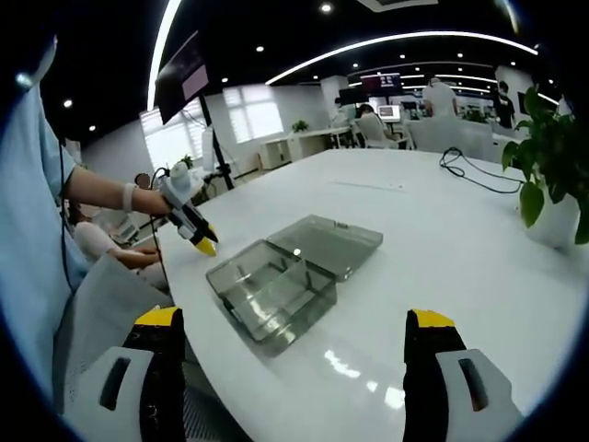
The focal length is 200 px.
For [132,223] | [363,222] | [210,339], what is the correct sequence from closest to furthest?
[210,339], [363,222], [132,223]

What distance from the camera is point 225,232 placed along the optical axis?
1.629 ft

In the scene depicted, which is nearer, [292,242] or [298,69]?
[292,242]

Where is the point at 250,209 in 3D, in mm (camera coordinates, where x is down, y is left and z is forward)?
(-49, 140, 602)

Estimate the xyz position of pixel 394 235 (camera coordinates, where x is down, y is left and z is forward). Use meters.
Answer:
(0.018, -0.180, 0.321)

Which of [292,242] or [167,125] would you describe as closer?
[292,242]

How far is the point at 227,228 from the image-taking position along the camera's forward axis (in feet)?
1.688

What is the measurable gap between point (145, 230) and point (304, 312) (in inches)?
160.56

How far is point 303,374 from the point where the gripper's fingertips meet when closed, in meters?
0.098

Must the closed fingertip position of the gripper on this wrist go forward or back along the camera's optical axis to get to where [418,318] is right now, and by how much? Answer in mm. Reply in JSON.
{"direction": "back", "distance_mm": 41}

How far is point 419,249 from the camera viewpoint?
27.1cm

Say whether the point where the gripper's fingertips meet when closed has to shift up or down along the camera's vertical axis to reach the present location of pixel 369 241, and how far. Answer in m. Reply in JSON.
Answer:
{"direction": "up", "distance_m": 0.036}

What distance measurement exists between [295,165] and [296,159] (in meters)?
3.015

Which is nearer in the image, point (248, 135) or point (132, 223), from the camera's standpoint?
point (132, 223)

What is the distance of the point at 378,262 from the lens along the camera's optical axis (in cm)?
27.5

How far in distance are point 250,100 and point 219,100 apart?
0.884 meters

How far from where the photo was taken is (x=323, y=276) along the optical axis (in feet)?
0.770

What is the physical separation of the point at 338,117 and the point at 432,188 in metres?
3.936

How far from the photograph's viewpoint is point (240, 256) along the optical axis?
302 millimetres

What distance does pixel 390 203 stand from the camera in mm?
429

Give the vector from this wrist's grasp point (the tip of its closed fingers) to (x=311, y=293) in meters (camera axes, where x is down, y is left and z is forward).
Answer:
(0.032, -0.018, 0.130)

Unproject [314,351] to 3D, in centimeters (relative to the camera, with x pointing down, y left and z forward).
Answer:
(13.8, -2.1, 18.1)

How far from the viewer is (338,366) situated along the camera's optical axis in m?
0.157

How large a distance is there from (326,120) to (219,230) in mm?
6477

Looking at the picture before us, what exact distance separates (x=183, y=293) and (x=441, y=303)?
41.6 cm

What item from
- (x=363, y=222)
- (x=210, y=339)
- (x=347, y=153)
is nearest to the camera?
(x=210, y=339)

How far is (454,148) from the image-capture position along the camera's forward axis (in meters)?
0.503
